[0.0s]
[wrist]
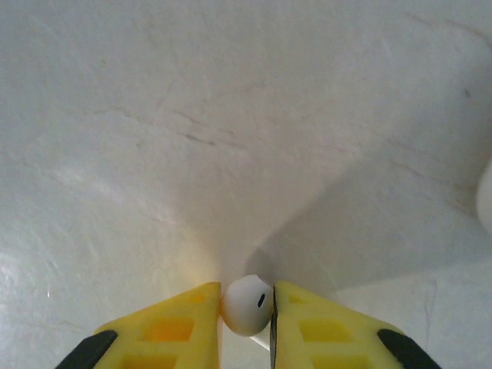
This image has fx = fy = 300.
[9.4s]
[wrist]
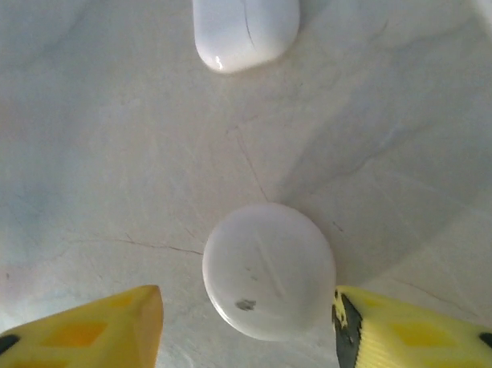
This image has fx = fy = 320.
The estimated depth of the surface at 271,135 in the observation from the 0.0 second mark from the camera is 7.7 cm.
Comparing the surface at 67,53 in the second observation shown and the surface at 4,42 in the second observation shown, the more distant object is the surface at 4,42 in the second observation shown.
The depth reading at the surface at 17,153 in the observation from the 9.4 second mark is 25.7 cm.
